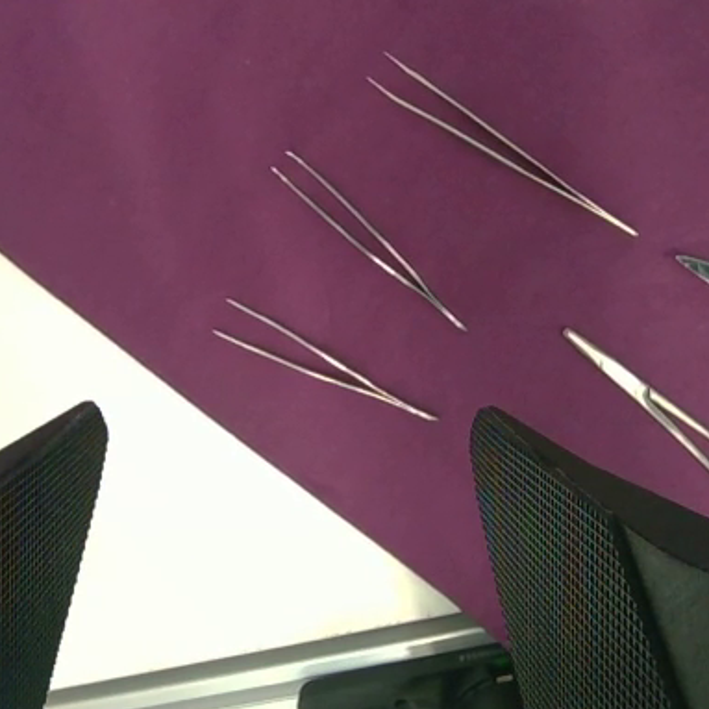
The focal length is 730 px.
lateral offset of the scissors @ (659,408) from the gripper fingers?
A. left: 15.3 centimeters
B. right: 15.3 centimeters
B. right: 15.3 centimeters
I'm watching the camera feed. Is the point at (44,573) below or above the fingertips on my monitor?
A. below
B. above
A. below
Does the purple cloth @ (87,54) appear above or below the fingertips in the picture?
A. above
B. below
A. above
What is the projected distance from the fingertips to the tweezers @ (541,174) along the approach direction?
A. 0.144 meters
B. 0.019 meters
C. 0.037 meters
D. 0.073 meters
A. 0.144 meters
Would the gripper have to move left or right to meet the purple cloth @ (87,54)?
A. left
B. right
A. left
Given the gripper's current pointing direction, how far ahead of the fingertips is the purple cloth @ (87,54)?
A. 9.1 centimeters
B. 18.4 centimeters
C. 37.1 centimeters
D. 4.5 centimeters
B. 18.4 centimeters
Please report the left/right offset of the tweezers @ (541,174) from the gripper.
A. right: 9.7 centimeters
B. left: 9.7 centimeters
A. right: 9.7 centimeters
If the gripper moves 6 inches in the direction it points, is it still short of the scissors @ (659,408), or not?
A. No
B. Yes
A. No
